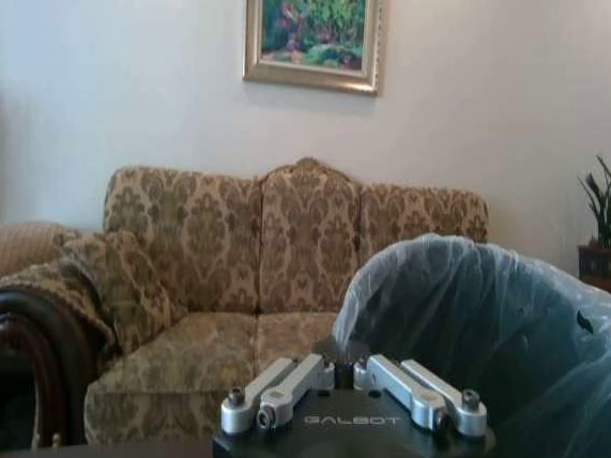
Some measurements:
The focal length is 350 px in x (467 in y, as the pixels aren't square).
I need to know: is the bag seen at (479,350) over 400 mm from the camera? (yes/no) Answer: No
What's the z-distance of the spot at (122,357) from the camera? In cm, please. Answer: ~123.1 cm
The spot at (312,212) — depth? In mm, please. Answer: ~1828 mm
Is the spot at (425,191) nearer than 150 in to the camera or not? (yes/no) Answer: Yes
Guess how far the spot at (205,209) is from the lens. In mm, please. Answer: ~1749 mm
